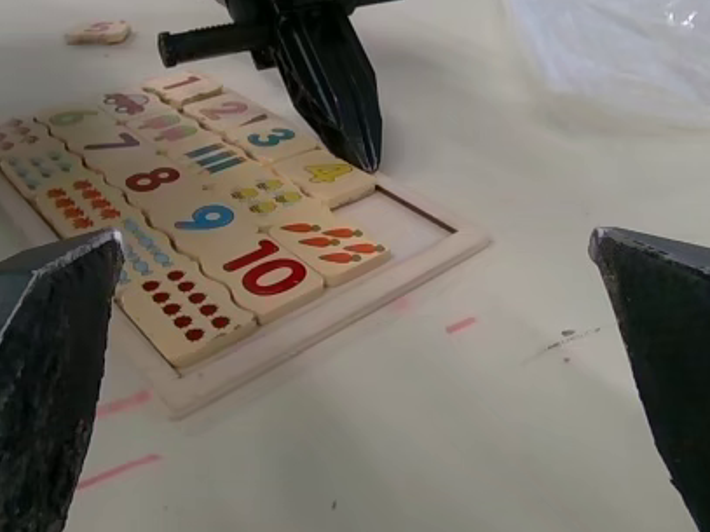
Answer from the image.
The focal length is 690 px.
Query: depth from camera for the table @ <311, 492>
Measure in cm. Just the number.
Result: 16.1
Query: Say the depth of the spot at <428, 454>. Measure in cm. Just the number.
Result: 17.2
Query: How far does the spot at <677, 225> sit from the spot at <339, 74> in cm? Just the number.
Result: 14.2
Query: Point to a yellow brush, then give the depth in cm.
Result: can't see any yellow brush
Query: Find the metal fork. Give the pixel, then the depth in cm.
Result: no metal fork in this image
